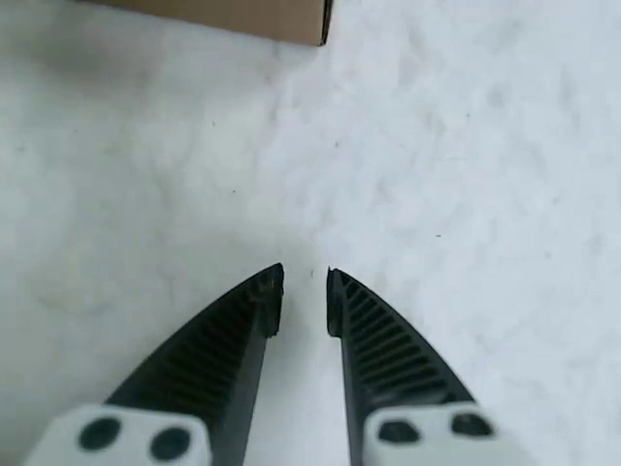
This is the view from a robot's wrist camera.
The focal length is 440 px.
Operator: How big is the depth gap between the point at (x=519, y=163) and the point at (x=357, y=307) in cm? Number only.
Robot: 4.9
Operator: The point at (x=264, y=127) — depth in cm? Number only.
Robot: 16.2
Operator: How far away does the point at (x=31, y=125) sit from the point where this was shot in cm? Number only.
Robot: 15.2
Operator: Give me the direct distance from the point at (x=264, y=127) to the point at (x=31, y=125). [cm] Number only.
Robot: 8.0
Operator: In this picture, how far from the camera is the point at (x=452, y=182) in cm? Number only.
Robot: 16.5
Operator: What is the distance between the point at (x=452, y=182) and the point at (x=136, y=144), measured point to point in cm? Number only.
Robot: 11.7
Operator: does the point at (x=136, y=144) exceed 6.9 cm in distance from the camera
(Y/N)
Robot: Y
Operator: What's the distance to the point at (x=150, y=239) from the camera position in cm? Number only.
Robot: 15.4
